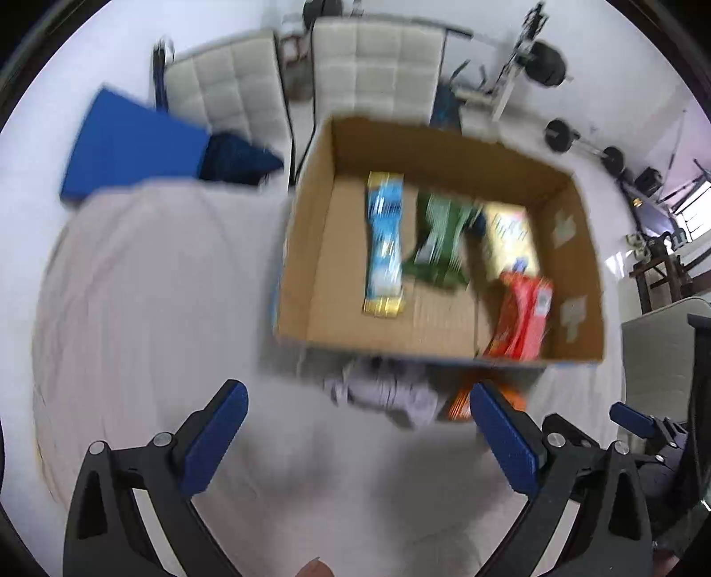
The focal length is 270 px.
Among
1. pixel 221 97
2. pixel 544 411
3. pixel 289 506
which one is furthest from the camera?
pixel 221 97

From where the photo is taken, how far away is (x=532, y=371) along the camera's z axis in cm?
29.0

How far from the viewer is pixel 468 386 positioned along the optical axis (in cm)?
28.0

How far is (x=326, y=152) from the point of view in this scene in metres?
0.280

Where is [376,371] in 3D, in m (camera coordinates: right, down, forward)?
(0.019, 0.070, 0.268)

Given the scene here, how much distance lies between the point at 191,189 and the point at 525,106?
2312 millimetres

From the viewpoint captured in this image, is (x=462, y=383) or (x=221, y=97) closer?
(x=462, y=383)

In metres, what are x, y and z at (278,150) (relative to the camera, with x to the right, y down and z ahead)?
(-0.259, -0.498, 0.774)

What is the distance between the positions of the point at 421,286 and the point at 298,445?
22.8cm

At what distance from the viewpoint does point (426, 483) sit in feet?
0.823

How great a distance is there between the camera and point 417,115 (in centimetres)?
73.6

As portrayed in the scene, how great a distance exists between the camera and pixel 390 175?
13.61 inches

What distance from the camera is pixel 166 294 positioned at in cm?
30.0

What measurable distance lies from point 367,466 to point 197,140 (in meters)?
0.879

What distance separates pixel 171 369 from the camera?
0.274m

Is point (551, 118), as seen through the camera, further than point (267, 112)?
Yes

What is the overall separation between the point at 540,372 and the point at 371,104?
2.846 feet
